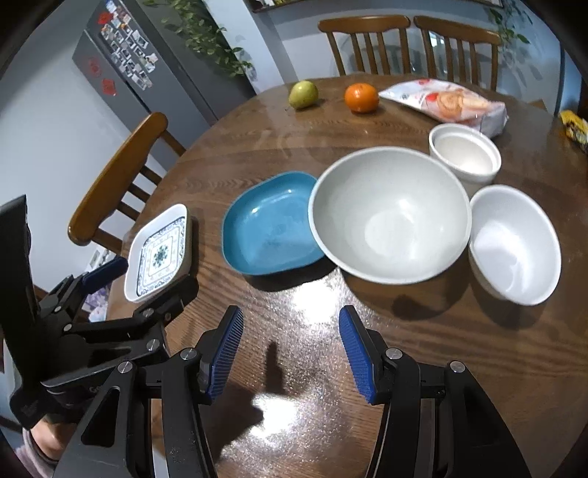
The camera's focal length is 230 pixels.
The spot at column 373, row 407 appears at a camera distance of 14.8 centimeters.
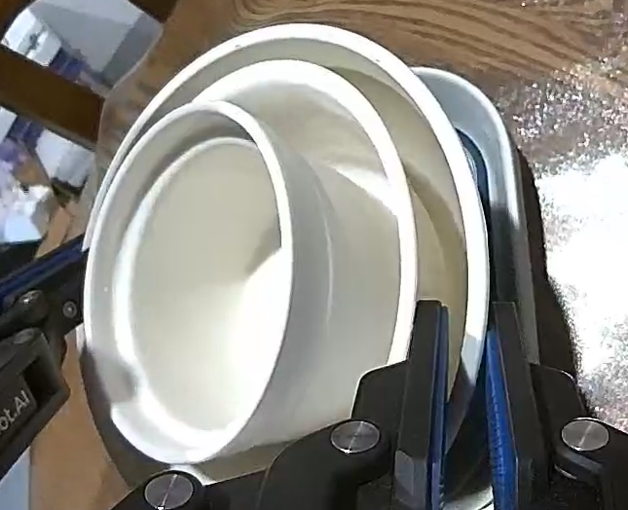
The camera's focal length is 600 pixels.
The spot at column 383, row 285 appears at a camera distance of 12.9 centimeters.
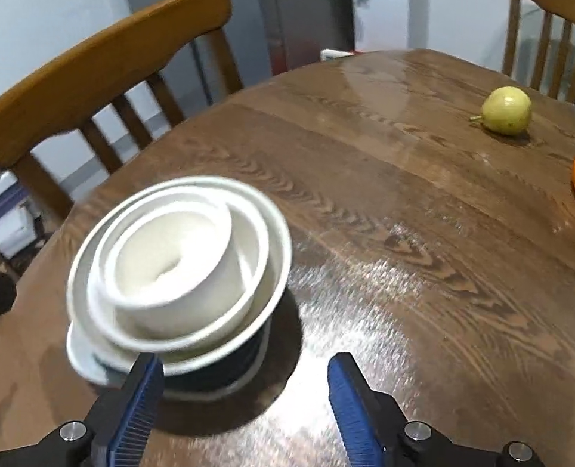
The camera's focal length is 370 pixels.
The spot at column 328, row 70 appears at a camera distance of 49.9 centimeters.
